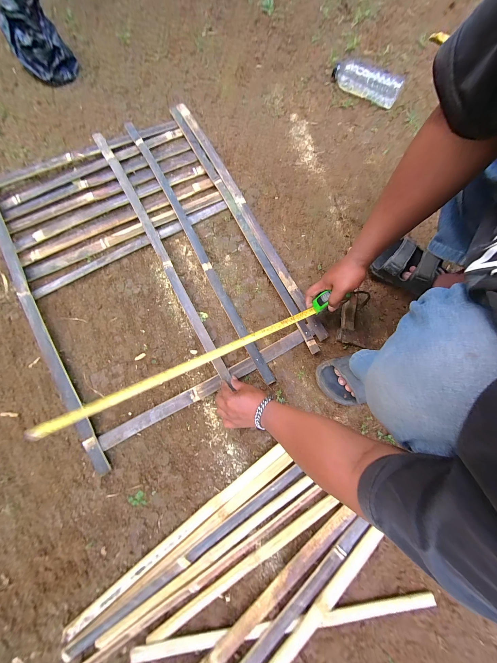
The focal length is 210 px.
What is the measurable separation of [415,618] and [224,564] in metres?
0.454

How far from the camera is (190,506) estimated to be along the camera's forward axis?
1.565 feet

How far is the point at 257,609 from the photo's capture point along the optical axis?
1.420ft

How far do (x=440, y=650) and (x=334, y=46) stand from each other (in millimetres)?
1736

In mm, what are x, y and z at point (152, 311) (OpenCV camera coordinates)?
(-259, -54, 567)

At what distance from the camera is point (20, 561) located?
0.456 metres

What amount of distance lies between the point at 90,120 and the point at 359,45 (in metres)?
0.971

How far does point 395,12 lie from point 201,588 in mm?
1850

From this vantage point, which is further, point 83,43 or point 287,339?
point 83,43

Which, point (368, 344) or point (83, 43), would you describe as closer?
point (368, 344)

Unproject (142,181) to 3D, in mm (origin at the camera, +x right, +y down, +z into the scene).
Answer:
(-326, -461, 645)

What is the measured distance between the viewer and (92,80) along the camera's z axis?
728mm

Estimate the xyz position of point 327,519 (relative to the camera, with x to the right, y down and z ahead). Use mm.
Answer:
(179, 424, 475)

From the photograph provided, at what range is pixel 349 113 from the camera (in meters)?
0.707

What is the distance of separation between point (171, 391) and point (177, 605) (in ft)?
1.411

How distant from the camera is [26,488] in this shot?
0.483 metres

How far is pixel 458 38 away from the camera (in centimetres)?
19.3

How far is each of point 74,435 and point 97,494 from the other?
0.480ft

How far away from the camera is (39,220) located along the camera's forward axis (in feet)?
2.022

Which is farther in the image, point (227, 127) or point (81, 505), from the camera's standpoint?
point (227, 127)

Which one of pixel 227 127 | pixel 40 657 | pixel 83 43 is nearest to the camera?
pixel 40 657

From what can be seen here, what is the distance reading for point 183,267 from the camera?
0.599 m

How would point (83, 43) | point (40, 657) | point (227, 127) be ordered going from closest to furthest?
1. point (40, 657)
2. point (227, 127)
3. point (83, 43)
